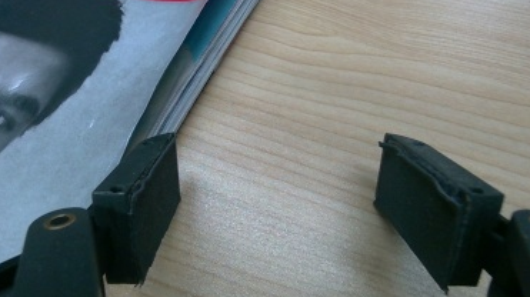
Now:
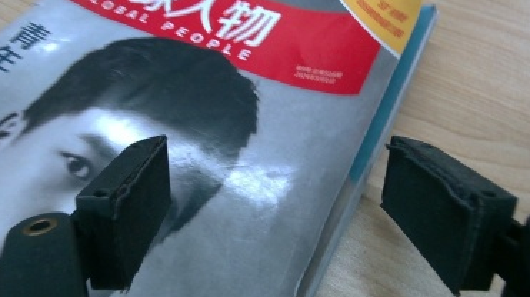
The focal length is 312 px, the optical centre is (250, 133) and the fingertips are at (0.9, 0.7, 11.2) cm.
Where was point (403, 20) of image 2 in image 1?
out of view
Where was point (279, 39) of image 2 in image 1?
out of view
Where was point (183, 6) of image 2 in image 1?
out of view
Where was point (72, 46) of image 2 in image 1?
out of view
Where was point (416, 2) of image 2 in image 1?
out of view
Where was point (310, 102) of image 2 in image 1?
[168, 10]
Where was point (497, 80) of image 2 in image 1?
out of view
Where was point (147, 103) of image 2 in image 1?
[13, 24]
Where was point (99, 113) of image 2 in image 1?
out of view
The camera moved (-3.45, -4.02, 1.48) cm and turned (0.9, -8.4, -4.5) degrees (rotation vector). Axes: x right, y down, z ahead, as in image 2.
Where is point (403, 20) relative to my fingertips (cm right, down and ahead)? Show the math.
Same point in image 1: out of view, so can't triangulate
Estimated depth ≈ 14.9 cm
Right of the camera = (x - centre x) · depth / focal length = (403 - 250) · 14.9 / 312 = 7.3 cm
Down from the camera = (y - centre y) · depth / focal length = (20 - 133) · 14.9 / 312 = -5.4 cm
Offset = (right, down, depth) - fingertips = (7.3, -5.4, 14.9) - (0.9, 0.7, 11.2) = (6.4, -6.1, 3.7) cm
Between the fingers? no
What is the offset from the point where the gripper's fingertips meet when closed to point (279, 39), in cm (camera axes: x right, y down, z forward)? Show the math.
Same point in image 1: out of view, so can't triangulate
Estimated depth ≈ 15.9 cm
Right of the camera = (x - centre x) · depth / focal length = (279 - 250) · 15.9 / 312 = 1.5 cm
Down from the camera = (y - centre y) · depth / focal length = (39 - 133) · 15.9 / 312 = -4.8 cm
Offset = (right, down, depth) - fingertips = (1.5, -4.8, 15.9) - (0.9, 0.7, 11.2) = (0.6, -5.5, 4.7) cm
Between the fingers? no
